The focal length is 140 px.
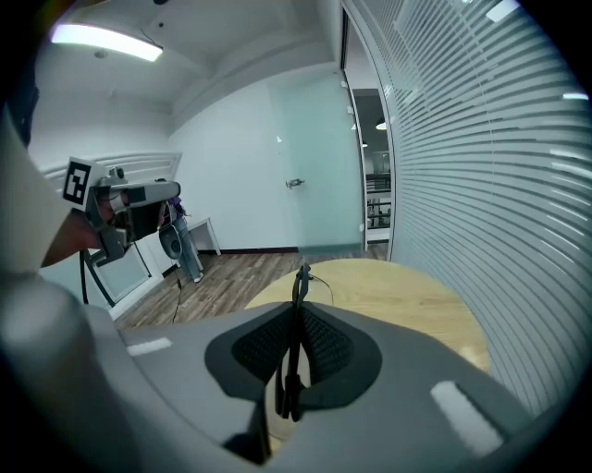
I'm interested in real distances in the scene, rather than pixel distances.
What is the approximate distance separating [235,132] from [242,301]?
2115mm

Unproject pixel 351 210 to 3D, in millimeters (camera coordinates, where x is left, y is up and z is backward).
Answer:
(-668, 300, -1634)

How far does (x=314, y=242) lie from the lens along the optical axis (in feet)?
6.32

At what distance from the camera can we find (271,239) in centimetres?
209.3

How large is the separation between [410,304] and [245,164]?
81.71 inches

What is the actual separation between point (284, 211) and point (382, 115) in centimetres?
200.2

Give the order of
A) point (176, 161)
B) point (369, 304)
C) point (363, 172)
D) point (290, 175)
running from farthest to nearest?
point (176, 161) → point (290, 175) → point (363, 172) → point (369, 304)

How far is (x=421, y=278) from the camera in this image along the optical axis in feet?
1.02

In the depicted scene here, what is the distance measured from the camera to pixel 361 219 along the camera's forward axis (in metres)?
1.65

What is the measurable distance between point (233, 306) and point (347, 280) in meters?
1.33

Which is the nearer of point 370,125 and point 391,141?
point 391,141

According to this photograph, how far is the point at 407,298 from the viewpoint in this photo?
0.28m

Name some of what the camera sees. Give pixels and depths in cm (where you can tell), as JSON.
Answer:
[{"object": "worktop", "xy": [407, 297], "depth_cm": 28.0}, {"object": "glasses", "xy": [301, 278]}]

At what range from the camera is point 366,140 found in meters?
1.61

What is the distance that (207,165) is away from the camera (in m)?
1.83

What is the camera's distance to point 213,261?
2.24 metres

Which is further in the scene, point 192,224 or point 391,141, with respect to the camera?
point 192,224

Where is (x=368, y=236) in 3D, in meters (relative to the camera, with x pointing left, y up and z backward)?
(-1.067, -0.022, -1.961)
